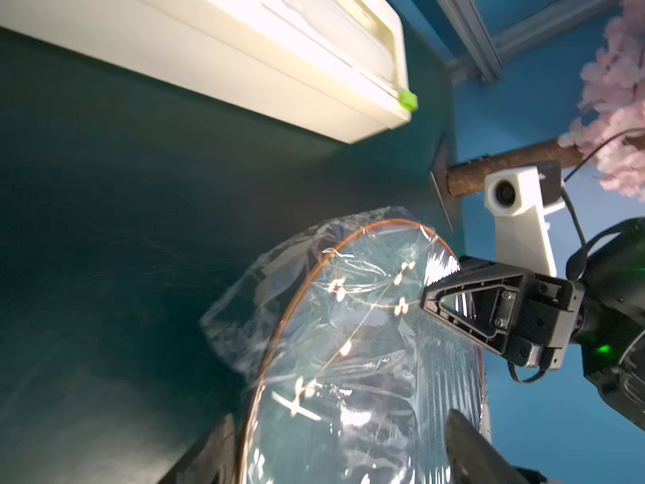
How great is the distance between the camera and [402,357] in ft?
0.568

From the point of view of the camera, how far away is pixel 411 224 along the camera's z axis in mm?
186

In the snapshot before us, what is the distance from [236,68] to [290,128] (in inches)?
3.26

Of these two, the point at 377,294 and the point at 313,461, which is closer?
the point at 313,461

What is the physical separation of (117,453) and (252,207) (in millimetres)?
155

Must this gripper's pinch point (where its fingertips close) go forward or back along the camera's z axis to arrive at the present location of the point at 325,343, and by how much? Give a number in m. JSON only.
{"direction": "forward", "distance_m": 0.041}

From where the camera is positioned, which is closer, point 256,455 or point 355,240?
point 256,455

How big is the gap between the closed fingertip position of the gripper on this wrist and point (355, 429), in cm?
6.5

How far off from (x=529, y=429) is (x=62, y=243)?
0.759 meters

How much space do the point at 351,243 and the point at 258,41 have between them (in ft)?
0.354

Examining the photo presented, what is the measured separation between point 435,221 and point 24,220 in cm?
47.9

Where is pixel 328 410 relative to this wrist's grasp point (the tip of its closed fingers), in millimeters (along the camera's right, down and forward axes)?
(-4, 25, 39)

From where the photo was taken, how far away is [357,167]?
1.025ft

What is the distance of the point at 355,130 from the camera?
26.6 centimetres

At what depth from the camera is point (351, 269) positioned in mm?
149

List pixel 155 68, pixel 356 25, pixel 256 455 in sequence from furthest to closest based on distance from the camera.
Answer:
1. pixel 356 25
2. pixel 155 68
3. pixel 256 455

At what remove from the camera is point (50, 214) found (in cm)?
13.8

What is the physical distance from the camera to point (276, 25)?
14.6cm

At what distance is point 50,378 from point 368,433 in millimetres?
158

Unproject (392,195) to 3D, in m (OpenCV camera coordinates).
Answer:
(0.097, -0.058, 0.368)

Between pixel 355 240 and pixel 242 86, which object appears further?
pixel 242 86

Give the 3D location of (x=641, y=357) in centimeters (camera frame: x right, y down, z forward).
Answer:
(26.0, 8.7, 19.6)

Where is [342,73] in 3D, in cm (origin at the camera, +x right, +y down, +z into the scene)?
(1.4, -10.5, 18.5)

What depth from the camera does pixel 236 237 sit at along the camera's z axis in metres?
0.203

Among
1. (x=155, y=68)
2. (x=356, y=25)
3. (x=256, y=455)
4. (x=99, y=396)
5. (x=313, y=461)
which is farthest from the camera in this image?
(x=356, y=25)

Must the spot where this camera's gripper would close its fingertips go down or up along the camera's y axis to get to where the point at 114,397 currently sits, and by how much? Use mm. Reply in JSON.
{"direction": "down", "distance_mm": 23}

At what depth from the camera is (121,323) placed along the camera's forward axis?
153mm
